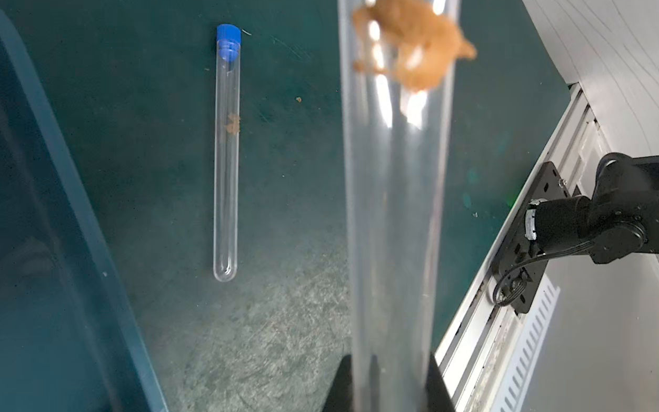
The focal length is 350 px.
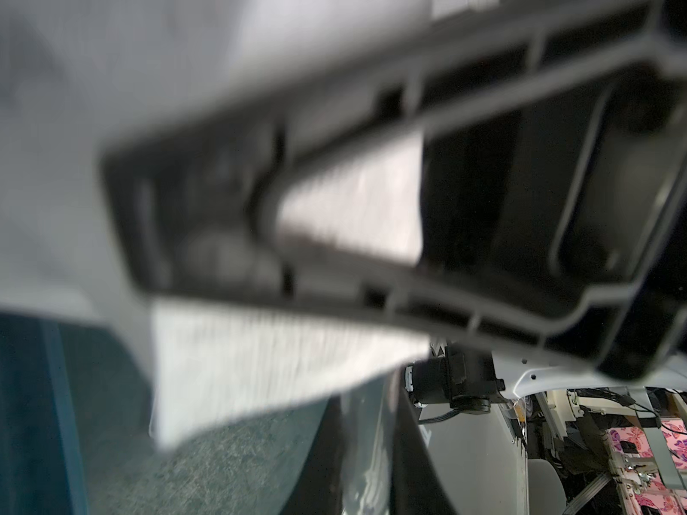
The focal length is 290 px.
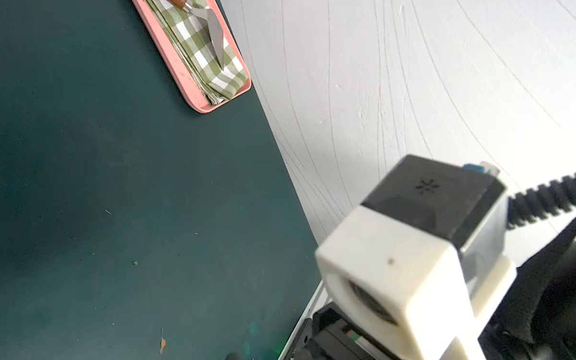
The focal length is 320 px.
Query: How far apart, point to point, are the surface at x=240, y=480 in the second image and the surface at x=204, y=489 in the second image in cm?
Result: 2.9
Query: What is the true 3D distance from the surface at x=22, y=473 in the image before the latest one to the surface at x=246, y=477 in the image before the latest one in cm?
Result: 14.1
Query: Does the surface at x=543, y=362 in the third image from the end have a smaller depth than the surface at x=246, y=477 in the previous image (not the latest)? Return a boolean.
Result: false
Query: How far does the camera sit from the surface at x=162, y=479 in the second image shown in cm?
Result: 21.6
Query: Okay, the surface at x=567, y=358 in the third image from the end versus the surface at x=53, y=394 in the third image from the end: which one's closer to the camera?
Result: surface at x=53, y=394 in the third image from the end
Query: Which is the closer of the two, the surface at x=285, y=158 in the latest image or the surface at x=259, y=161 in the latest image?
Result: surface at x=259, y=161 in the latest image
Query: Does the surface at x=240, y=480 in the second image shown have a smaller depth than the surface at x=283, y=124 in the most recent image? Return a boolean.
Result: true
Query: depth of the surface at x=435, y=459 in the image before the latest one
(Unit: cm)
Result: 46.3
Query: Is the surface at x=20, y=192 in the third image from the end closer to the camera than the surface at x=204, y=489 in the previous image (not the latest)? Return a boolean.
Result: true
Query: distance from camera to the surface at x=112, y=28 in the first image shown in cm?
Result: 22.6
